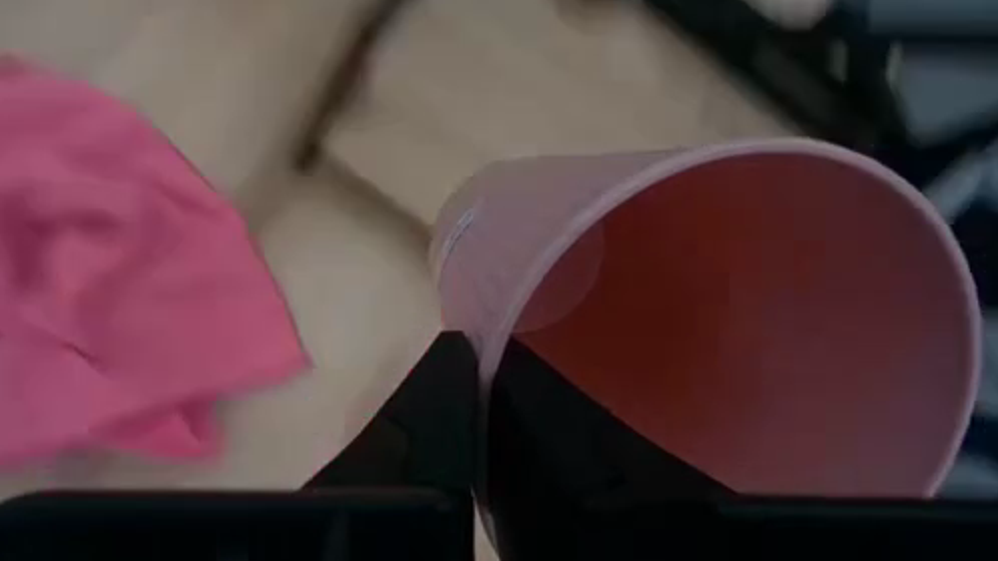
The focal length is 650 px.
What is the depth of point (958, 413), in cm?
10.9
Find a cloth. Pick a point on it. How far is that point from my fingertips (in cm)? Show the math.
Where the fingertips would meet: pixel (473, 369), depth ~ 11.0 cm
Cloth: pixel (49, 277), depth ~ 34.2 cm
Forward = object depth - fingertip depth = 34.2 - 11.0 = 23.2 cm
Right of the fingertips ~ -20.4 cm
Down from the fingertips ~ -0.7 cm
Straight-line distance = sqrt(forward**2 + right**2 + down**2) = sqrt(23.2**2 + (-20.4)**2 + (-0.7)**2) = 30.9 cm
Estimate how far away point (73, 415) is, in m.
0.327
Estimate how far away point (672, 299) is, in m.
0.161
